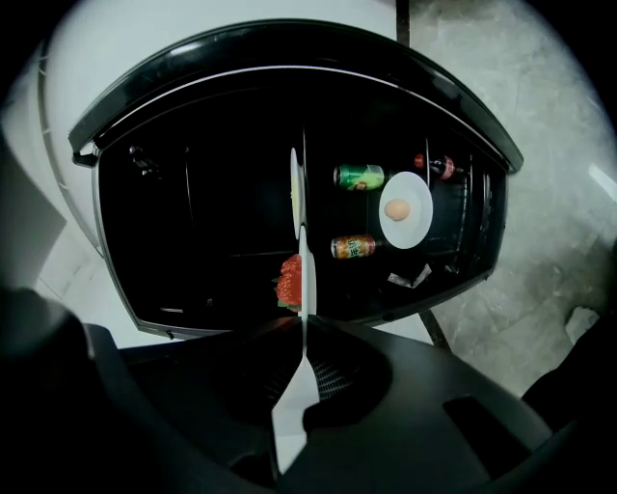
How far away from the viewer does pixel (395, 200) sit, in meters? 0.259 meters.
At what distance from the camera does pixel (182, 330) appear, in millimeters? 179 millimeters.
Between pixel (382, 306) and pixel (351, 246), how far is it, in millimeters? 179 millimeters.
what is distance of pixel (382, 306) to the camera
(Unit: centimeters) 23.1 centimeters.
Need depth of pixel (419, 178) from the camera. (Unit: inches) 8.2 inches.
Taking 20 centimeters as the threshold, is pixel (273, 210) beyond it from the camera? Yes.
